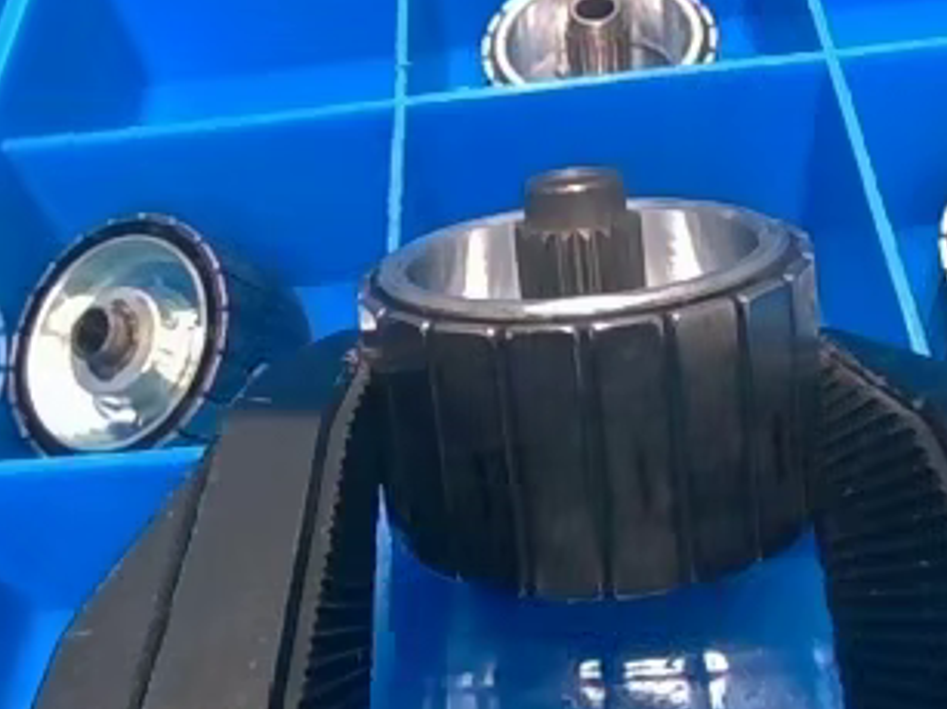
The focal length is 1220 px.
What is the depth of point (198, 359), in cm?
13.2
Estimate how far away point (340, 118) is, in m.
0.145
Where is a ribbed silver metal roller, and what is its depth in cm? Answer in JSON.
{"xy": [596, 359], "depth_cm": 8.7}
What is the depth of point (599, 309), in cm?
8.8
